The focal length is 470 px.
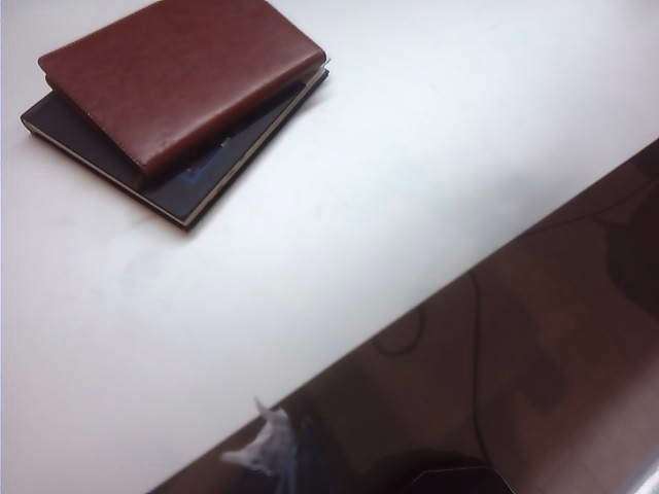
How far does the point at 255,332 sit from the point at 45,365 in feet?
0.515

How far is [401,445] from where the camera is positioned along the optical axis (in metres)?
1.079

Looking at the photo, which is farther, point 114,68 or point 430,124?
point 430,124

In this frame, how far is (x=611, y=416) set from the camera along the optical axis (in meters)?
1.187

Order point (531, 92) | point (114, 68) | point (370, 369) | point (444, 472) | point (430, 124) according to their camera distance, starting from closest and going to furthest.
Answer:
point (114, 68)
point (430, 124)
point (531, 92)
point (444, 472)
point (370, 369)

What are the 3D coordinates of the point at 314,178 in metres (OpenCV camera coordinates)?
(-0.024, -0.069, 0.463)

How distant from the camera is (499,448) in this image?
43.80 inches

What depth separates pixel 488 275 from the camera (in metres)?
1.307

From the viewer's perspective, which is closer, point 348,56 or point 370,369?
point 348,56

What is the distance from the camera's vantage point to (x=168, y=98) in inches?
16.49

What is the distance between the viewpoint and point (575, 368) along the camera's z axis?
122.9cm

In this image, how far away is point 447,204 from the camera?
1.568 feet

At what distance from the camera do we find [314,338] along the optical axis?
39.8cm

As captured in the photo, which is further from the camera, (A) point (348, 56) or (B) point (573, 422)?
(B) point (573, 422)

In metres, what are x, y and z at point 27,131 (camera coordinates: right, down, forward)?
(-0.286, -0.108, 0.431)

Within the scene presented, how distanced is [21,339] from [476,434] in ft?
3.348

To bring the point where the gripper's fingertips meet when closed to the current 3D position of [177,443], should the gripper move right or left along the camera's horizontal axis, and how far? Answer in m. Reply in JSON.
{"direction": "left", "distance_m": 0.110}

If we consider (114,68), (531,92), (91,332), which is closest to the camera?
(91,332)

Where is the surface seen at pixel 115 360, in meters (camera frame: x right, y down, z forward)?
(-0.172, 0.087, 0.364)

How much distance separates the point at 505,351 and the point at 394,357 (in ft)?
0.978

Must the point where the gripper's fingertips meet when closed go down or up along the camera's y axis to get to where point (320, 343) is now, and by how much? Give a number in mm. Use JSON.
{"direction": "down", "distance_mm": 43}

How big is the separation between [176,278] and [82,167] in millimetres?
139

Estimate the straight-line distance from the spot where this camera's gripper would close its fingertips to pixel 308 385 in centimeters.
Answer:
29.7

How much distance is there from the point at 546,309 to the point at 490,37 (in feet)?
2.968

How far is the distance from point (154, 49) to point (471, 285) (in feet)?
3.420

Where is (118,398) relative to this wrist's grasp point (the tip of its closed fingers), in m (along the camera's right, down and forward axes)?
(-0.156, 0.075, 0.259)

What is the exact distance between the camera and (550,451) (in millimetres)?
1128
